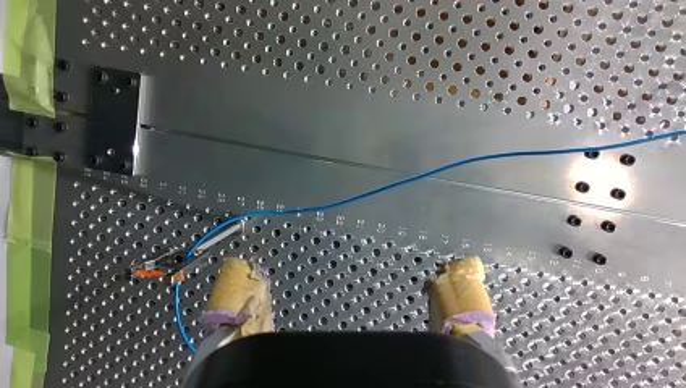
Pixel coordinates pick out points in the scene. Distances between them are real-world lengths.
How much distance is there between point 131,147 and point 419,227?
0.288m

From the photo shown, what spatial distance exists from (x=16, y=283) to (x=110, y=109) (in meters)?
0.223

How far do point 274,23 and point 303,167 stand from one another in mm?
132

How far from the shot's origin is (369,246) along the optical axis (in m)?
0.465

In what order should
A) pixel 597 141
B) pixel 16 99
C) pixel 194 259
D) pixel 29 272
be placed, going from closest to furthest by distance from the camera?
pixel 194 259 → pixel 597 141 → pixel 16 99 → pixel 29 272

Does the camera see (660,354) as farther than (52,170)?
No

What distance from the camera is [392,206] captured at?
456 mm

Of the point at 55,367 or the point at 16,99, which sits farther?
the point at 55,367

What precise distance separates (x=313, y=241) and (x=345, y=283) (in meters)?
0.052

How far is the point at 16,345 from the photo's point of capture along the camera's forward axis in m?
0.537

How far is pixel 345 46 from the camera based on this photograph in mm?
438

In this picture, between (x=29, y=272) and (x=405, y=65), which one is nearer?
(x=405, y=65)

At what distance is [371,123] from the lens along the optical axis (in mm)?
445

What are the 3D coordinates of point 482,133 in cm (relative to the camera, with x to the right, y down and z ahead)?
(12.3, -6.6, 43.4)

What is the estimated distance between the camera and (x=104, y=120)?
475 mm

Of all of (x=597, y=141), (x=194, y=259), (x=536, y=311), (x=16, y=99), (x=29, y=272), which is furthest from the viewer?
(x=29, y=272)

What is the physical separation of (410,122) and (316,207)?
4.58 inches

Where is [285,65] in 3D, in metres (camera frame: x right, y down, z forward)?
(-0.054, -0.130, 0.446)

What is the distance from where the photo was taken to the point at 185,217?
1.592 feet

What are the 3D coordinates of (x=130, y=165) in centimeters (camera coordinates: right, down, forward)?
(-21.0, -4.1, 47.8)

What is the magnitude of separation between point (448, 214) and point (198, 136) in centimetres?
25.0

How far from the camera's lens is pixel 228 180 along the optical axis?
0.473 metres

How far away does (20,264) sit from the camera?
0.519 meters
